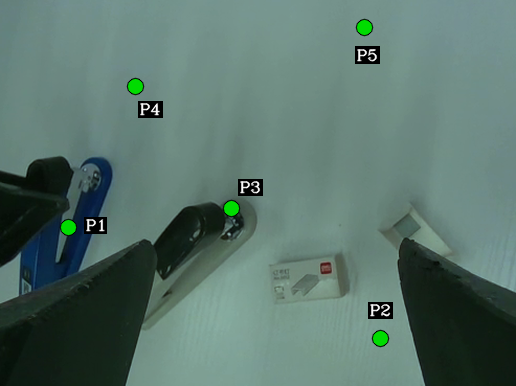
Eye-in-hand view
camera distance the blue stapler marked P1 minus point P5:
3 inches
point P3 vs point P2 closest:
point P2
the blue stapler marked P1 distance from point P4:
6 inches
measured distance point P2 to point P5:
9 inches
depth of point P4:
16 inches
